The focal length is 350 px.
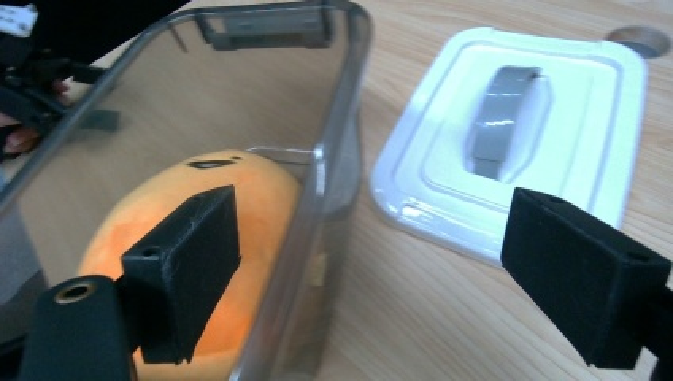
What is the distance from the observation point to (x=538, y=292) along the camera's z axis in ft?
0.275

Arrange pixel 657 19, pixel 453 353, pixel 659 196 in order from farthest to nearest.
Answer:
pixel 657 19 → pixel 659 196 → pixel 453 353

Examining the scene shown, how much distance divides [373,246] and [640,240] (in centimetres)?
17.3

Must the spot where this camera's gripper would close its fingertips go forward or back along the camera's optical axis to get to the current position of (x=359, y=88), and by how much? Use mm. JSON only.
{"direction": "forward", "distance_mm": 59}

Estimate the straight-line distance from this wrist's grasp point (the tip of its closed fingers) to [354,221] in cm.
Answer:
15.9

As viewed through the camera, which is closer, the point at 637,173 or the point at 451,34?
the point at 637,173

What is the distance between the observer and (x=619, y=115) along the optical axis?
0.266 metres

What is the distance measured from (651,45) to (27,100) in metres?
0.590

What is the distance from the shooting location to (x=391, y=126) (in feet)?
1.041

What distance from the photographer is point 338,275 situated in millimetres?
249

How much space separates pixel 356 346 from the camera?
221 mm

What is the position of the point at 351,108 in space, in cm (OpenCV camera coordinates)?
(0.7, -3.8, 16.2)

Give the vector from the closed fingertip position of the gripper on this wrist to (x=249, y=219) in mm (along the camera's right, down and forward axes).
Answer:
(-52, 9, 62)

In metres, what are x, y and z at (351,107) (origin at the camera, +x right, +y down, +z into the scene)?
(0.007, -0.039, 0.162)

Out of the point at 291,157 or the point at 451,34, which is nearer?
the point at 291,157

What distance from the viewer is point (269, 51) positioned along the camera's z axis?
0.819 feet

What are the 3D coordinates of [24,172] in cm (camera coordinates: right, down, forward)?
(-16.2, -0.9, 17.8)

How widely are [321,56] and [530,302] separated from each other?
8.34 inches

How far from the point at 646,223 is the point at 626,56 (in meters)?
0.157

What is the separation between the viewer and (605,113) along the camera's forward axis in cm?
27.9

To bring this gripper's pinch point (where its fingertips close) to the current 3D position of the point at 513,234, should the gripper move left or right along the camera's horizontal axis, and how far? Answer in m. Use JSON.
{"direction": "right", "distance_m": 0.039}

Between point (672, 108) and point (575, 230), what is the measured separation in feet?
0.991

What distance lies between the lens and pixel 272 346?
0.351ft

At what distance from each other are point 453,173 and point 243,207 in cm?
17.3

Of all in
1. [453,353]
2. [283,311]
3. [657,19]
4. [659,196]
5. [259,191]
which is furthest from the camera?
[657,19]

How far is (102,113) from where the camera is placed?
0.216 meters
